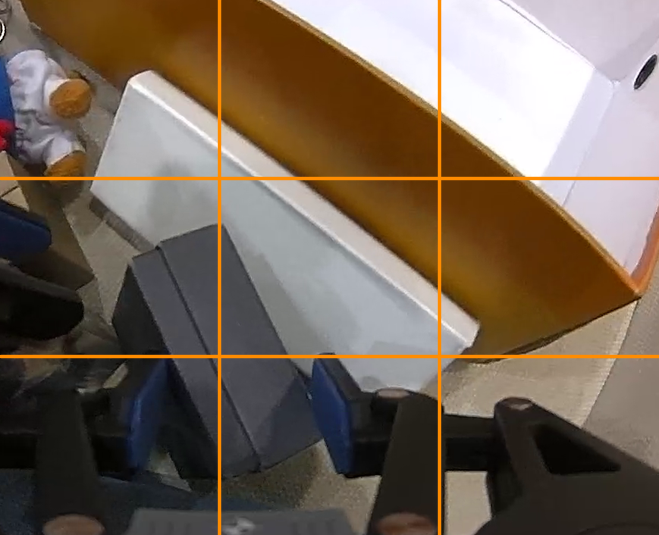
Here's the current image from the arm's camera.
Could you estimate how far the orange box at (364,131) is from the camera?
6.1 inches.

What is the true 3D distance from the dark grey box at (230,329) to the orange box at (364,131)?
2.6 inches.

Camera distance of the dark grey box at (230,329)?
5.3 inches.

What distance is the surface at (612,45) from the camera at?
11.0 inches.

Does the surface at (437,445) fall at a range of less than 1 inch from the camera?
No.

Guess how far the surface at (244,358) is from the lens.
5.2 inches.

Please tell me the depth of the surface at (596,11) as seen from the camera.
10.6 inches.

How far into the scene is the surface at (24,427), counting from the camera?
3.0 inches.

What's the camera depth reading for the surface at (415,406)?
3.6 inches.

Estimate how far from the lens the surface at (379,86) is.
5.3 inches.

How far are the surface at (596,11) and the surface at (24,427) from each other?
12.9 inches.

